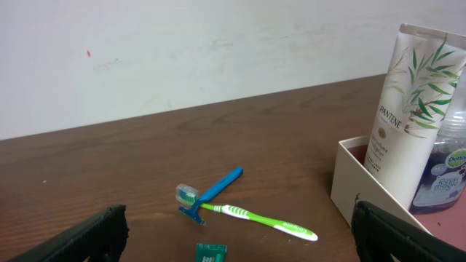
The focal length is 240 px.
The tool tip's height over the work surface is 17 centimetres.
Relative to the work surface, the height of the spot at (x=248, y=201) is 0 centimetres.
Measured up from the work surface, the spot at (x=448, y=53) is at 20 centimetres.
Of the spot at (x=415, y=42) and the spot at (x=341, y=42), the spot at (x=341, y=42) is lower.
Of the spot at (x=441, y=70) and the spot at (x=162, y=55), the spot at (x=441, y=70) is higher.
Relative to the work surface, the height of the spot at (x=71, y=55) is 17 centimetres.
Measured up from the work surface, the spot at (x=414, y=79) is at 18 centimetres.
